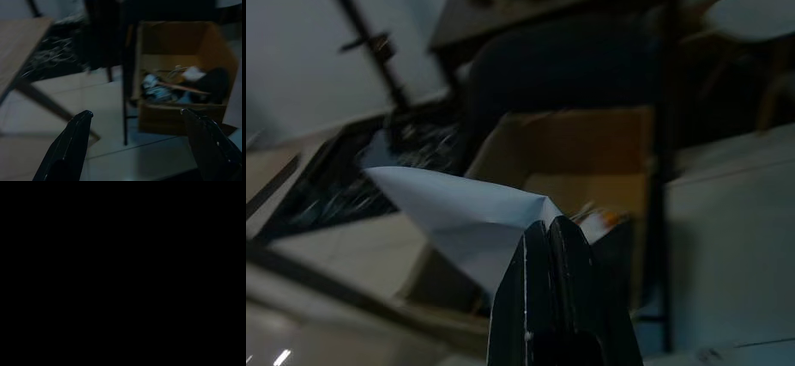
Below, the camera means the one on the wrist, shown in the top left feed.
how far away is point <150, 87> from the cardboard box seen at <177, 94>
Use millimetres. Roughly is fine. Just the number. 111
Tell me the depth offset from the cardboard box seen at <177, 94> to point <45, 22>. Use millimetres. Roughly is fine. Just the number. -157
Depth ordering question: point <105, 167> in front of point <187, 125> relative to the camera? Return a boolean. false
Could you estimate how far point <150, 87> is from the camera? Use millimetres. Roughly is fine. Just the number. 626
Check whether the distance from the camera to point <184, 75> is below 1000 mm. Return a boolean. true
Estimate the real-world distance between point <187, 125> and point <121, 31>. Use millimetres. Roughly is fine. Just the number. 663
